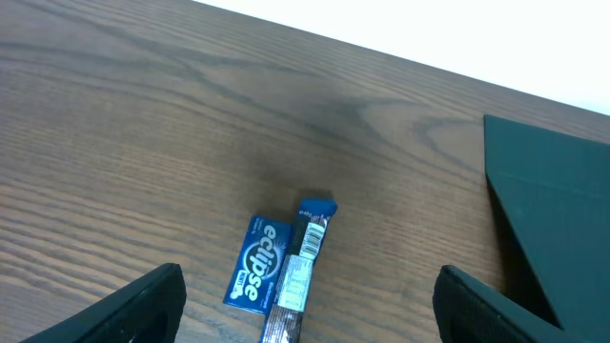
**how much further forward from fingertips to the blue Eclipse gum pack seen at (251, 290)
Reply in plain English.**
Close to 11.1 cm.

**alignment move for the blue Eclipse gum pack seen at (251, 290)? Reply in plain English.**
Shift it 4.5 cm left and 12.3 cm down.

